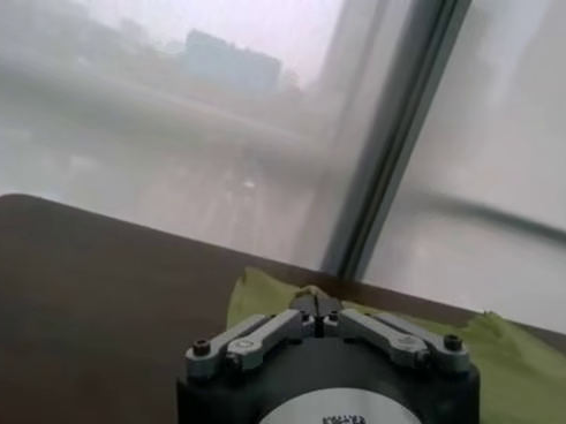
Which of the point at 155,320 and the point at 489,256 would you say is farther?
the point at 489,256

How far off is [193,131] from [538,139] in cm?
67.0

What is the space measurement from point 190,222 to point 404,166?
0.43 m

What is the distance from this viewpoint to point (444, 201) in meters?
0.77

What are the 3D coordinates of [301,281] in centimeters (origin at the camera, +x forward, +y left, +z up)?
(53.9, -2.7, -9.9)

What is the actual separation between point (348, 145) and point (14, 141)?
0.59 meters

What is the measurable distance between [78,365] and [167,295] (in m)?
0.12

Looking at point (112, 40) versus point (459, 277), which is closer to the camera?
point (112, 40)

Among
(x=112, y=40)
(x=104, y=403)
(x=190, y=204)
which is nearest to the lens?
(x=104, y=403)

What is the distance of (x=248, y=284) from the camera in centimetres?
49.1

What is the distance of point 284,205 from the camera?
0.75 m

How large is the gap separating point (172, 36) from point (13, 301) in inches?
18.63

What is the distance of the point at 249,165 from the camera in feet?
2.35

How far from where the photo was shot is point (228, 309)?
1.419 ft

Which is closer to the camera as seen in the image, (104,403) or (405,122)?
(104,403)

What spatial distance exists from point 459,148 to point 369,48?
0.861ft

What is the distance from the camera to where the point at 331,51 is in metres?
0.66

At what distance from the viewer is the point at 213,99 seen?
2.215 ft

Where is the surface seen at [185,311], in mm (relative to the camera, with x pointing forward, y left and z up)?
(408, 104, -106)

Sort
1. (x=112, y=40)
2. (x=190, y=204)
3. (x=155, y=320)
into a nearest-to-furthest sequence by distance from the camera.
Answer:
(x=155, y=320) < (x=112, y=40) < (x=190, y=204)

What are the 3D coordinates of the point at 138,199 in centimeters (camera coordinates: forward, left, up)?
(72.4, 26.9, 2.3)

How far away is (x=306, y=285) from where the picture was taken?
0.53m

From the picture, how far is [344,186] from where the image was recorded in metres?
0.74
